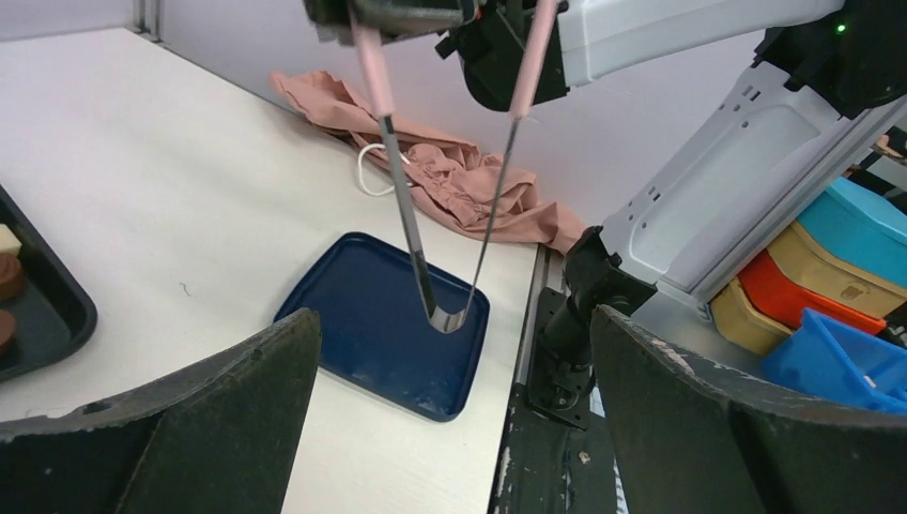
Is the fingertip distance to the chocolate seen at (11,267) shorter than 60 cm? Yes
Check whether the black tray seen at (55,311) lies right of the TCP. No
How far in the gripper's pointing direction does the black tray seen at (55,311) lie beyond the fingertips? 10 cm
